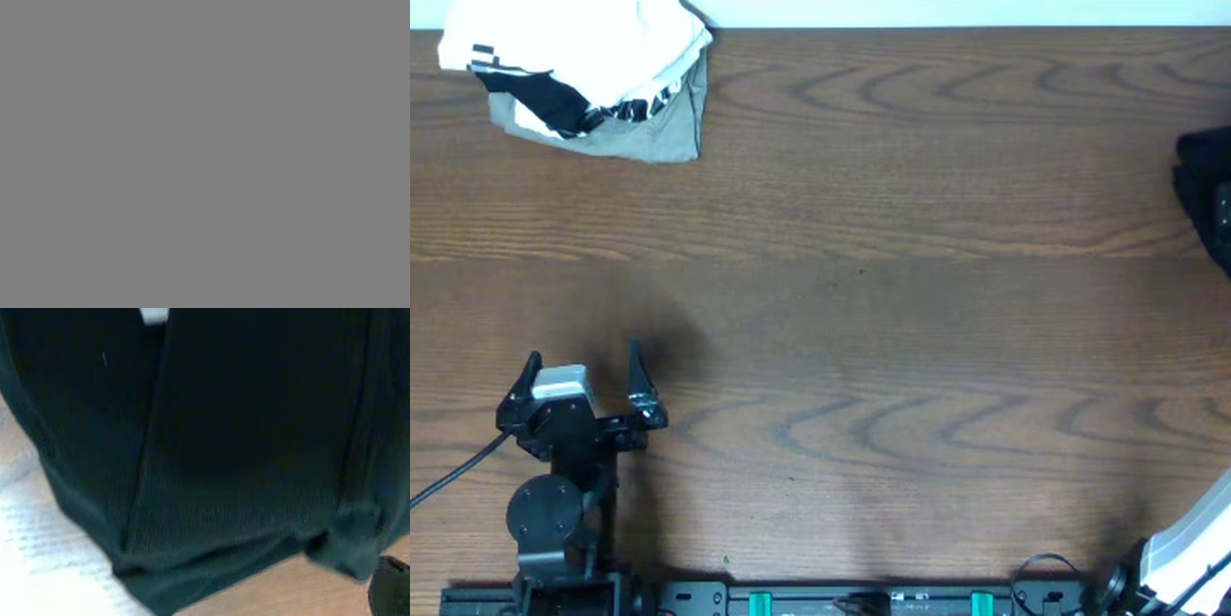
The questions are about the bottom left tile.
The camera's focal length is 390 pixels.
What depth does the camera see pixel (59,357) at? 10.9 cm
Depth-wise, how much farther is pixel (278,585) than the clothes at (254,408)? 7.8 cm
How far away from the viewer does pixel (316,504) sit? 12.8 cm
